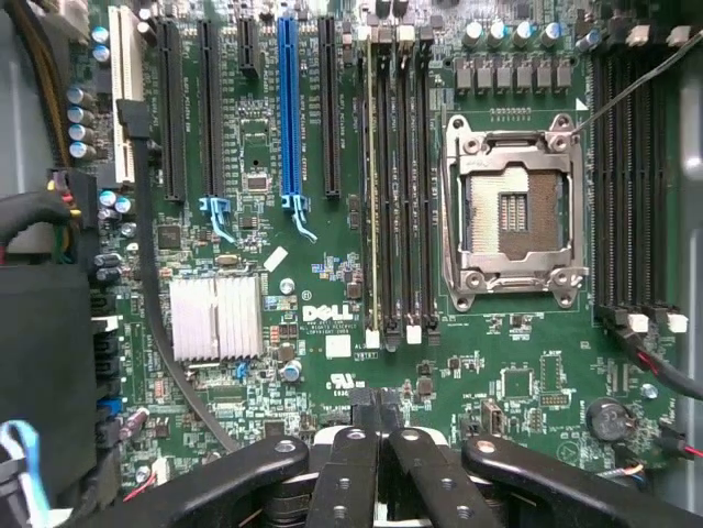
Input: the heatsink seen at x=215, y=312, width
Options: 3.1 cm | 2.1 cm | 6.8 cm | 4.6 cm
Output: 4.6 cm
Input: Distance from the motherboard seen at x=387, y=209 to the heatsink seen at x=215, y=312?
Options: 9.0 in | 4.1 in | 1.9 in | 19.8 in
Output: 4.1 in
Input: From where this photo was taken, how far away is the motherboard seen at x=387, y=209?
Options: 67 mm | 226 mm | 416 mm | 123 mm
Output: 226 mm
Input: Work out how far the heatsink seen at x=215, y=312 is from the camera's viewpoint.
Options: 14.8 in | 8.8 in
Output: 8.8 in
